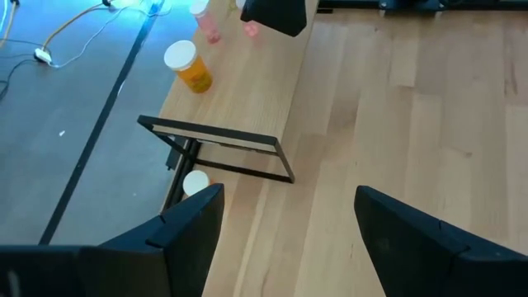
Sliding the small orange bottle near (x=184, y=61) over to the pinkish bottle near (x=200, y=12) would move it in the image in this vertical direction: up.
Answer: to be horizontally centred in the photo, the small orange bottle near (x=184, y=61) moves right.
